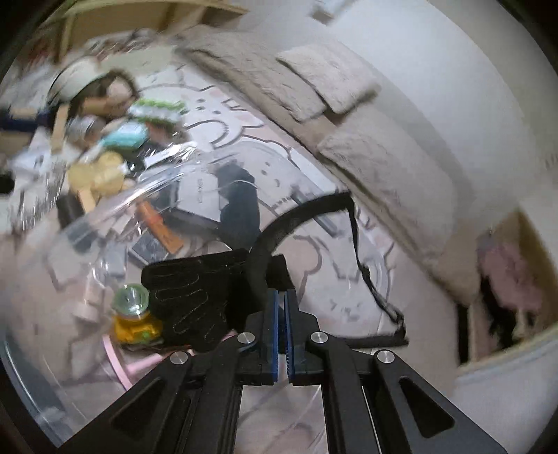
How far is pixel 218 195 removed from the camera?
0.399 meters

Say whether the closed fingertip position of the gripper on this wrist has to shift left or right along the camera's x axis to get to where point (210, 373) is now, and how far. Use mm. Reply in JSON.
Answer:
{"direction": "left", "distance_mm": 24}

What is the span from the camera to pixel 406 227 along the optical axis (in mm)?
731

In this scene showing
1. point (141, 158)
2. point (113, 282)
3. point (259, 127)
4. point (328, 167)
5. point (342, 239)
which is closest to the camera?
point (113, 282)

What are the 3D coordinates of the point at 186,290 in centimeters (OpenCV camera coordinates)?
(-12.4, 6.5, 25.9)

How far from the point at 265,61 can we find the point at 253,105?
23.5 centimetres

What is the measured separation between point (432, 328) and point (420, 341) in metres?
0.123

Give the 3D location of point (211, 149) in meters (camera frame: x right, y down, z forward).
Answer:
(-0.175, -0.231, 0.493)

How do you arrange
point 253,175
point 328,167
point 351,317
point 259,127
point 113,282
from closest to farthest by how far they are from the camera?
point 113,282
point 351,317
point 253,175
point 259,127
point 328,167

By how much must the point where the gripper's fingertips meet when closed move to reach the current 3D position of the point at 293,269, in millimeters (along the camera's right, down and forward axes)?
(26, 25, 324)

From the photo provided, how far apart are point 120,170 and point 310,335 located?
0.443m

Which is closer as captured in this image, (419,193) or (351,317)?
(351,317)

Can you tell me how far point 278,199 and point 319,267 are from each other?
0.634 ft

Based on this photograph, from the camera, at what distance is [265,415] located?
27.0 cm

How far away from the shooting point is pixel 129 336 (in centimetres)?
20.4

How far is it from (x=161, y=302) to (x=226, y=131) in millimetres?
515

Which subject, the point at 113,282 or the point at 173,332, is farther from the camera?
the point at 113,282

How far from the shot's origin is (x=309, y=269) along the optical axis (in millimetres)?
474

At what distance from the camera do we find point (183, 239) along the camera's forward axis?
354 millimetres

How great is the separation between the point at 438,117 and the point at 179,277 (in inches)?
48.11

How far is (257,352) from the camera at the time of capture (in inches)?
2.85

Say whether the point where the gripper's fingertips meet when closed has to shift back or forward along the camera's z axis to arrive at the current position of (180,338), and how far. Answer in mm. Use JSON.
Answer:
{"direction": "forward", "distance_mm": 93}

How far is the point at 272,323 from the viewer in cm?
8.8

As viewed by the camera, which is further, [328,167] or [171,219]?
[328,167]

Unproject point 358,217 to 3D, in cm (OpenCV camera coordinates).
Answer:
(25.8, -7.5, 68.0)

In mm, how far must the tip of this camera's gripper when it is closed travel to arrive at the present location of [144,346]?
228

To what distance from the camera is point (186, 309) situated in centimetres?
24.3
